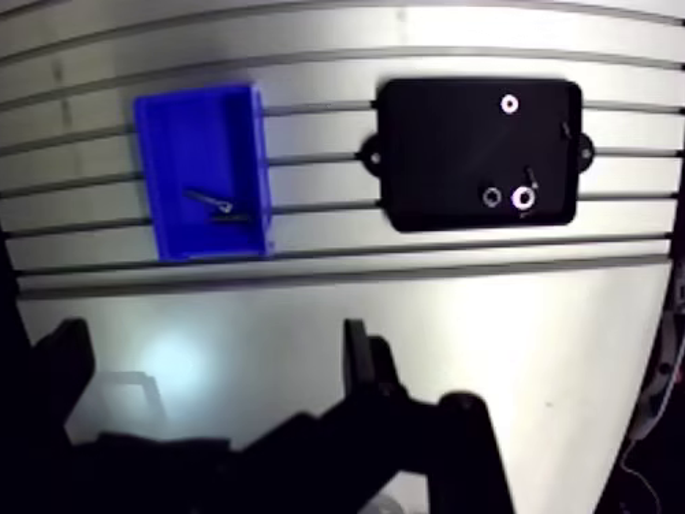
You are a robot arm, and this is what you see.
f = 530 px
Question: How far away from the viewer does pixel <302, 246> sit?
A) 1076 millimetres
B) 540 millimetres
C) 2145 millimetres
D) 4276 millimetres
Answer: B

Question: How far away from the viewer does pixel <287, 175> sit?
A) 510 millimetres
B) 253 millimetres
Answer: A

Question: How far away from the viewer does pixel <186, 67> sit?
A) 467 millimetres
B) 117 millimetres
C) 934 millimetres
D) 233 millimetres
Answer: A

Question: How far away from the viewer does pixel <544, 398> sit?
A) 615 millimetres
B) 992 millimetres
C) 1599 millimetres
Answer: A

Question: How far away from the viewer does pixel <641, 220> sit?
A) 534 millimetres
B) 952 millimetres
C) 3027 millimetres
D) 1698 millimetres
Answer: A

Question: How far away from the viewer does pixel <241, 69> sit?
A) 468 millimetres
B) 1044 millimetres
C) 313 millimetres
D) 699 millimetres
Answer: A

